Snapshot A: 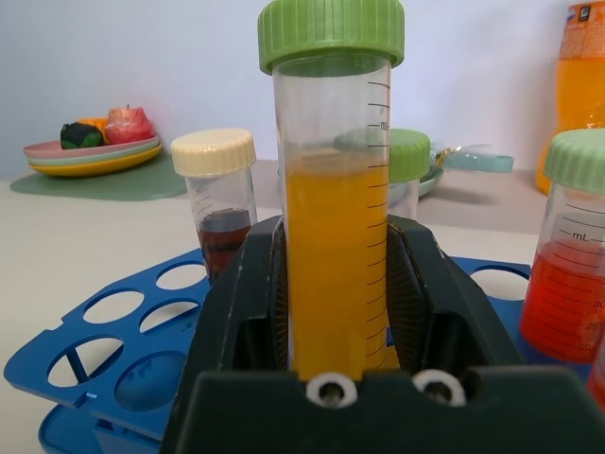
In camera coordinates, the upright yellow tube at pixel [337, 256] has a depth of 0.085m.
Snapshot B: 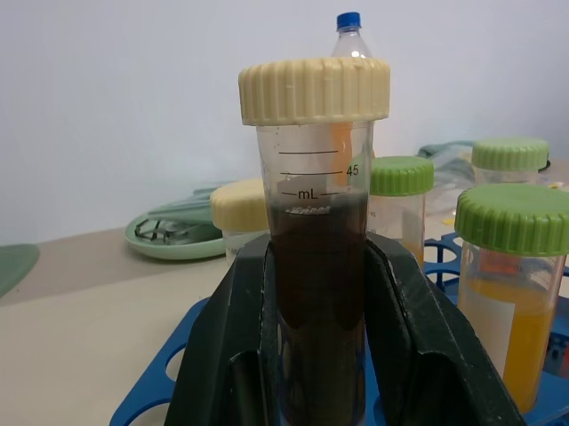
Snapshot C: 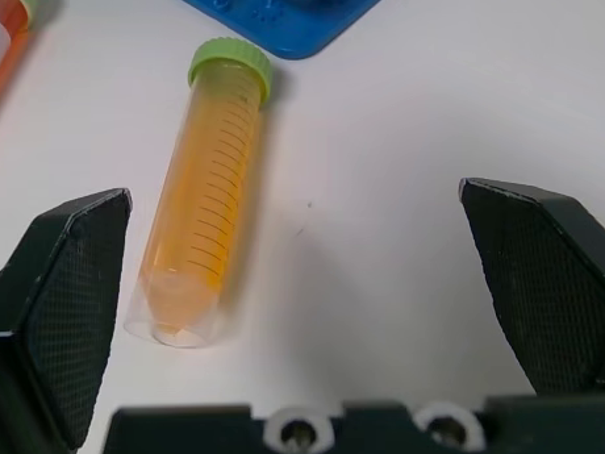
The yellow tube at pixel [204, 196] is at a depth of 0.171m.
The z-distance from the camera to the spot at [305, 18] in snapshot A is 0.070m.
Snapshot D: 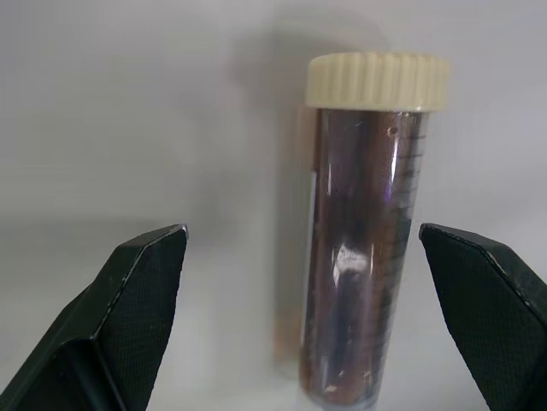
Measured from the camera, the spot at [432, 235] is 0.094m away.
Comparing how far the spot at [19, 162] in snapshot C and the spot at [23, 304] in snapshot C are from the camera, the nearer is the spot at [23, 304] in snapshot C.
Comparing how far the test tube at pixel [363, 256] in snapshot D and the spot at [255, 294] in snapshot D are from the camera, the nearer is the test tube at pixel [363, 256] in snapshot D.
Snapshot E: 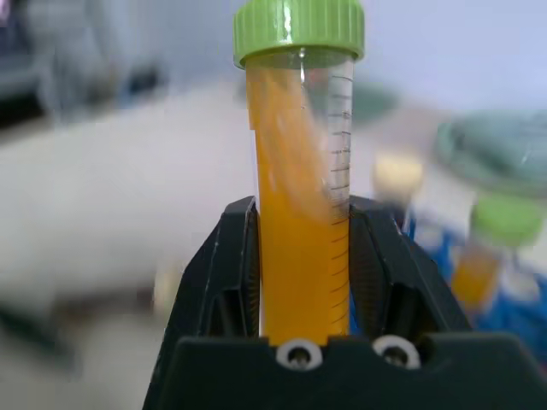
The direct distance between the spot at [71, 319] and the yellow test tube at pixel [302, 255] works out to 0.264m.
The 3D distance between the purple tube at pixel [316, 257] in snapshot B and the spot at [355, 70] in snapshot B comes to 0.040m.
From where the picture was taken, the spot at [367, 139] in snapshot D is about 0.088m away.
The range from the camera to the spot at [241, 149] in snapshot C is 0.186m.
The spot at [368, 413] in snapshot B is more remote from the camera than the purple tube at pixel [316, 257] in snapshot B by 0.037m.
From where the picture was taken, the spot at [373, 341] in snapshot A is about 0.097m away.
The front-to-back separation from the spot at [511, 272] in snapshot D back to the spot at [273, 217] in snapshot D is 0.048m.
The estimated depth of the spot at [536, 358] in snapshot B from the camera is 0.115m.
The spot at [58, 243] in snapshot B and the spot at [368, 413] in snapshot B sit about 0.485m from each other.
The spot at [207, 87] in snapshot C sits 0.194m from the camera.
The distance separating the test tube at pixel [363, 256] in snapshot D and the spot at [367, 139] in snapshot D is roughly 0.032m.
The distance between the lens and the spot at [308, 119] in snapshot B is 0.070m.
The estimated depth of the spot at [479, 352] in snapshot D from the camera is 0.073m.
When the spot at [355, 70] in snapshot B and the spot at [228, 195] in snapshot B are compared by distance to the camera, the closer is the spot at [355, 70] in snapshot B.
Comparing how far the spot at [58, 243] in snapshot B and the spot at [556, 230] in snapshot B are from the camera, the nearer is the spot at [556, 230] in snapshot B.
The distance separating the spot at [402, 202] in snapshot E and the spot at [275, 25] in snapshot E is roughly 0.189m.
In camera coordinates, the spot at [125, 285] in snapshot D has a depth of 0.065m.
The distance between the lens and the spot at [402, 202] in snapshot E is 0.233m.
